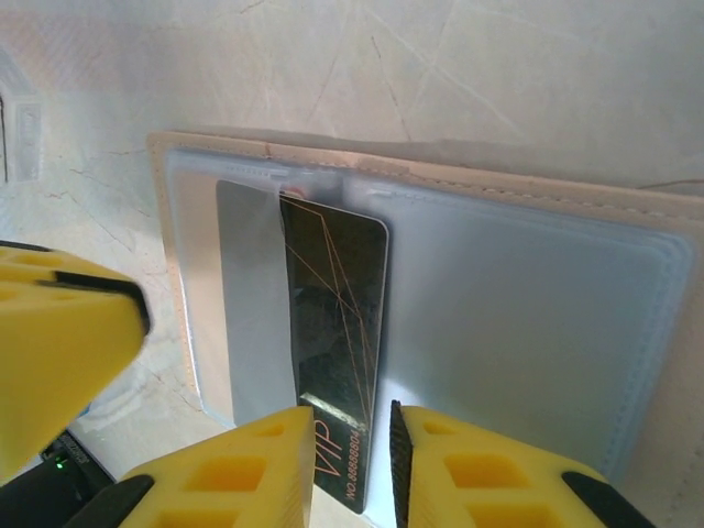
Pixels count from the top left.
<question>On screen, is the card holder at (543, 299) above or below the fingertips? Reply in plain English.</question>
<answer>In the frame, the card holder at (543, 299) is above the fingertips.</answer>
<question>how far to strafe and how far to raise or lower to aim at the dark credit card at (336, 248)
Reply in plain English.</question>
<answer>You point straight at the dark credit card at (336, 248) after moving 0.2 inches left and 1.2 inches up.</answer>
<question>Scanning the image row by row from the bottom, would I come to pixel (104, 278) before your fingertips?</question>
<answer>No.</answer>
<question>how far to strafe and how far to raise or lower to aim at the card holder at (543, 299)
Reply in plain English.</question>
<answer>You point straight at the card holder at (543, 299) after moving 1.4 inches right and 1.2 inches up.</answer>
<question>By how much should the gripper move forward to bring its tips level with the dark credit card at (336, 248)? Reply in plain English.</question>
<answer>Along where the gripper points, the separation between its tips and the dark credit card at (336, 248) is 1.1 inches.</answer>
